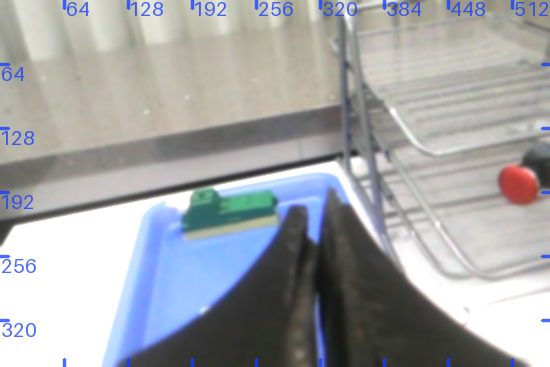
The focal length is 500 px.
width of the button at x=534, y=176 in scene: 1.9 inches.
